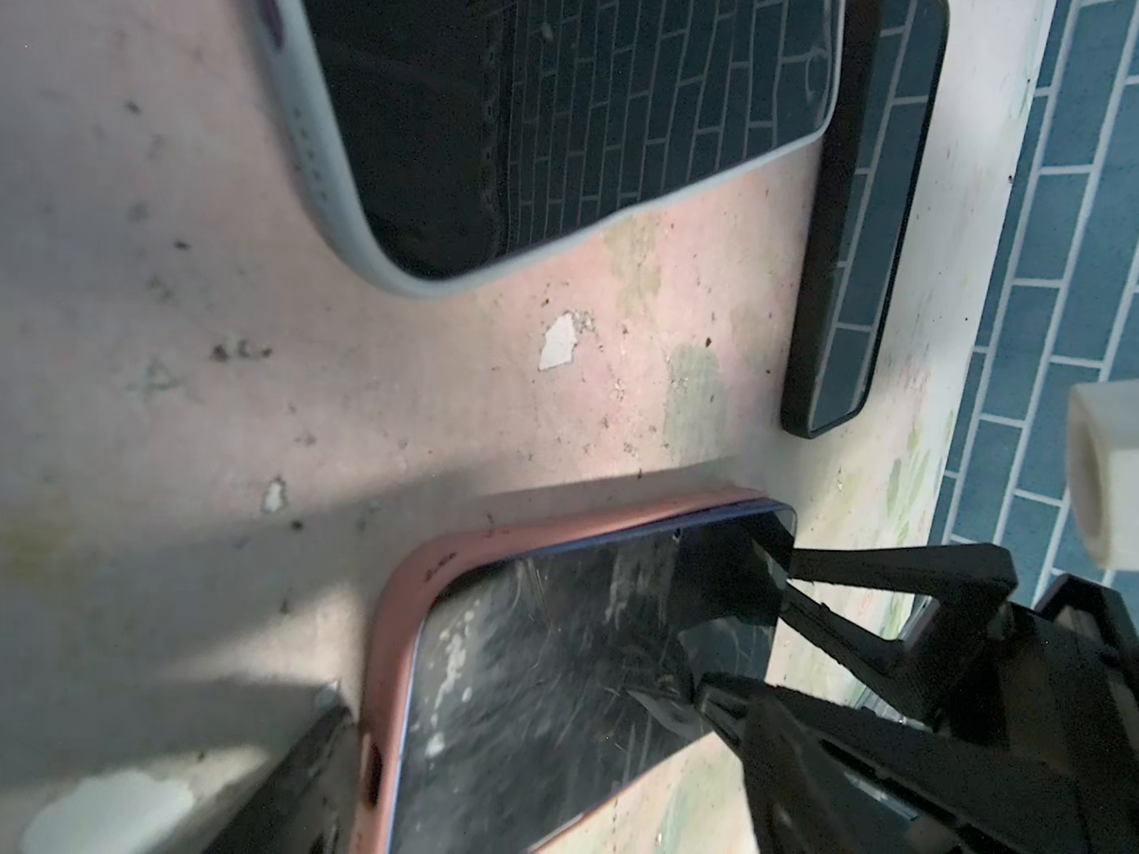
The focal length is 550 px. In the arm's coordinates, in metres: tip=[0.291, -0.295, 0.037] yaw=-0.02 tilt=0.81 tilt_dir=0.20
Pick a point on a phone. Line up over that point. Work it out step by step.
Phone: at (899, 16)
Where the gripper would land: (496, 689)
Error right in the image ≈ 0.172 m
Error up in the image ≈ 0.134 m
Image right, in the arm's axes = (cos(yaw), sin(yaw)) = (cos(-0.02), sin(-0.02)) = (1.000, -0.020)
Image up, in the arm's axes = (-sin(yaw), cos(yaw)) = (0.020, 1.000)
Move = error right * image right + error up * image up = 0.172 * (1.000, -0.020) + 0.134 * (0.020, 1.000) = (0.175, 0.131) m
Target = tip + move = (0.291, -0.295) + (0.175, 0.131) = (0.466, -0.164) m
Distance to move = sqrt(0.175^2 + 0.131^2) = 0.219 m
Lined up to begin with (within 0.02 m)? 0.219 >= 0.02, so no
